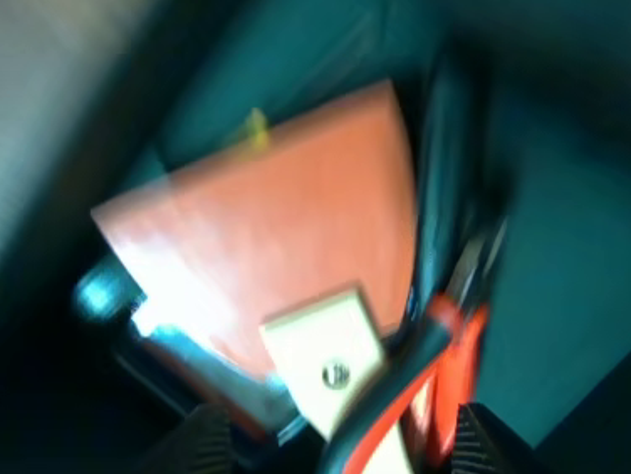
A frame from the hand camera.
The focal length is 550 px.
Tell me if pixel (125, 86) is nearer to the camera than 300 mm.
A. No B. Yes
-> B
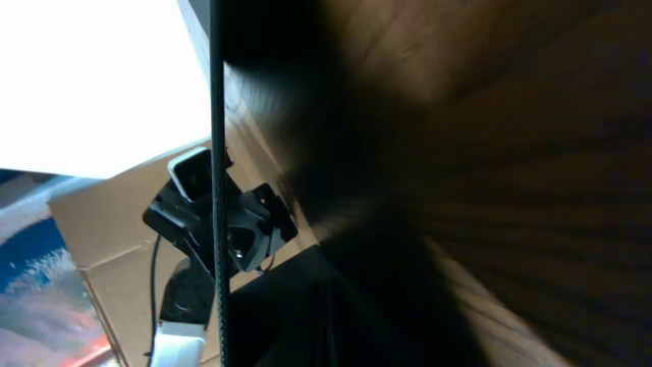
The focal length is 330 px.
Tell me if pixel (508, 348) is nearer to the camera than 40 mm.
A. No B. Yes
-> A
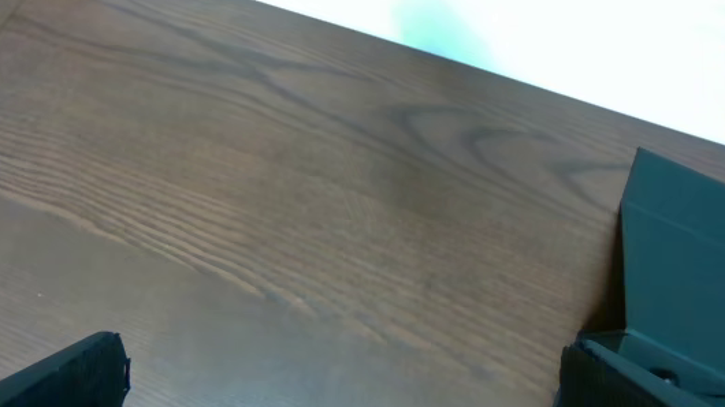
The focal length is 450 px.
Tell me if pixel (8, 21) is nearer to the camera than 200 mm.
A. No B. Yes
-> A
